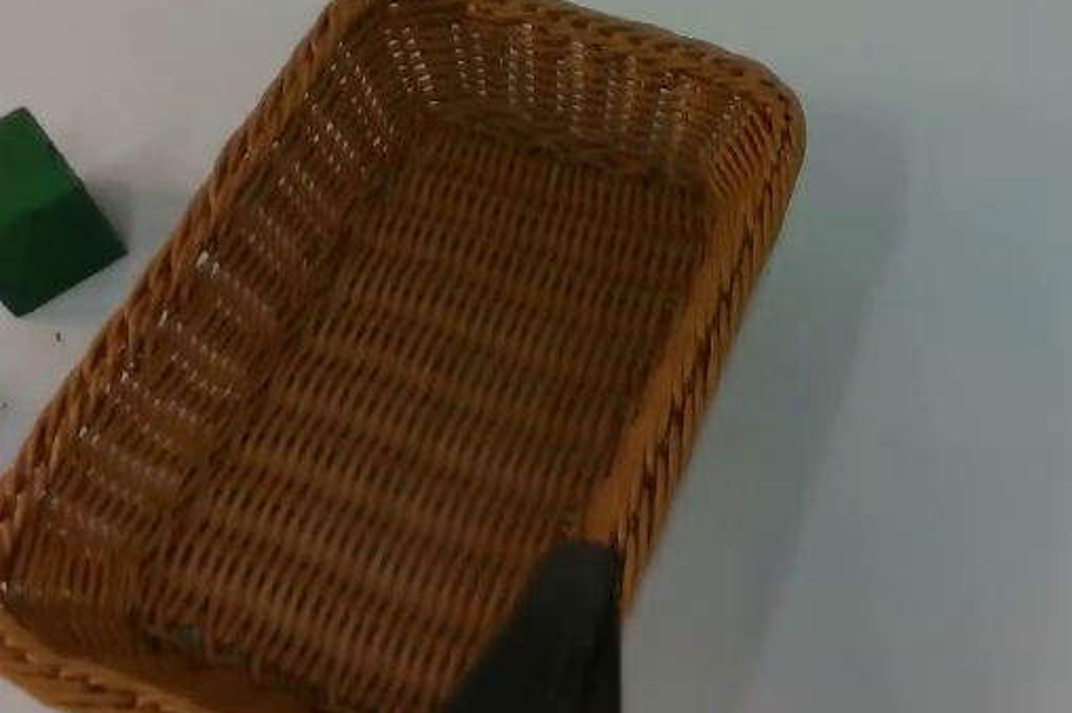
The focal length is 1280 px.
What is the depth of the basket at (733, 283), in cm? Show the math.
Real size ≈ 19.7 cm
Edges: (125, 299), (683, 475)
Apparent size = √((683 − 125)² + (475 − 299)²) = 585 px
Depth = focal length × real size ÷ apparent size = 1280 × 19.7 ÷ 585 = 43.1 cm
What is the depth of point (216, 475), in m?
0.459
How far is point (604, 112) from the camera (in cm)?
51.9
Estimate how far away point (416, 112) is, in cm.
53.5
